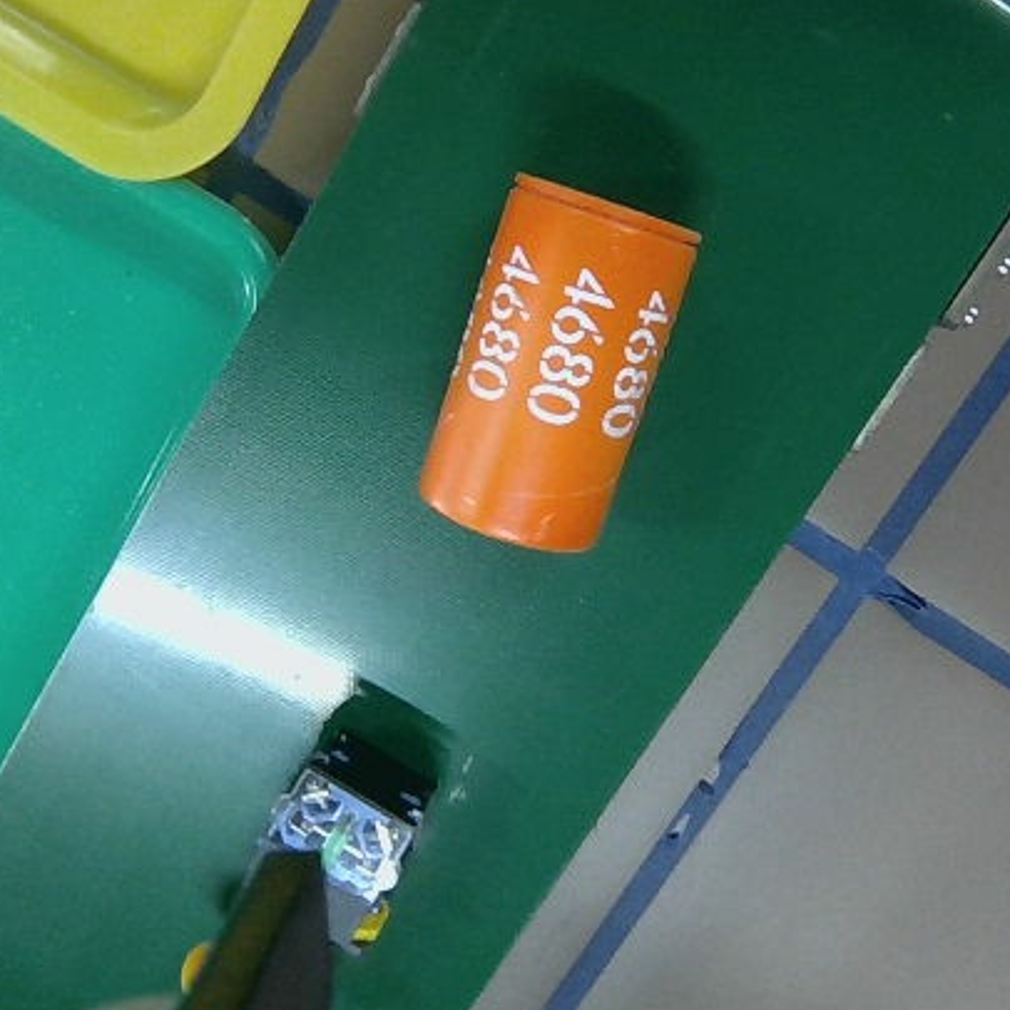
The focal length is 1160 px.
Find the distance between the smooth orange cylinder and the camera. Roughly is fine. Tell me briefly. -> The camera is 0.26 metres from the smooth orange cylinder.
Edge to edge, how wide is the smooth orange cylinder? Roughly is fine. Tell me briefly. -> It measures about 0.04 metres.
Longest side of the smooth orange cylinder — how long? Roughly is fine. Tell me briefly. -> Around 0.08 metres, longest side.
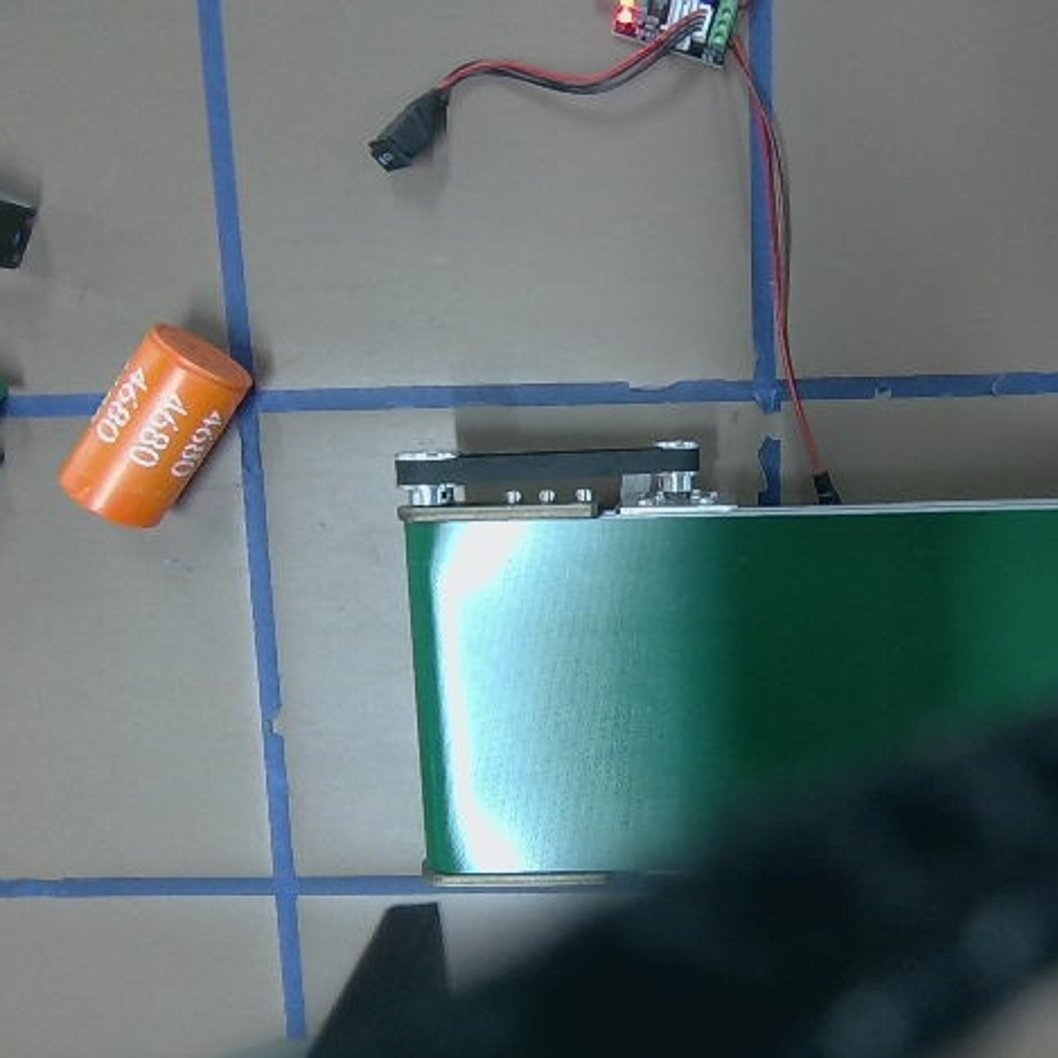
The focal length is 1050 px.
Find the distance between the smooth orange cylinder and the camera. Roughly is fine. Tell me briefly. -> The camera is 0.44 metres from the smooth orange cylinder.
